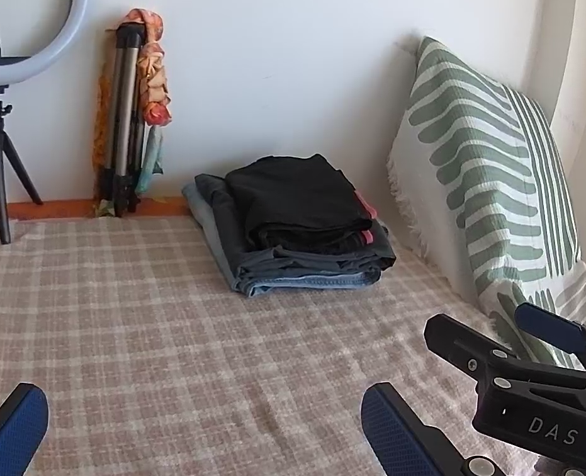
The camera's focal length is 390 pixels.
Guess how far the surface at (210, 379) is from the lens. Give it in meters. Format: JSON
=> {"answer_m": 0.343}
how much further back is the surface at (473, 184) compared to the surface at (309, 370)
Give it in meters. Format: JSON
=> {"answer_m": 0.276}
Relative to the camera, is the surface at (49, 345) farther off than the surface at (352, 200)? Format: JSON
=> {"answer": false}
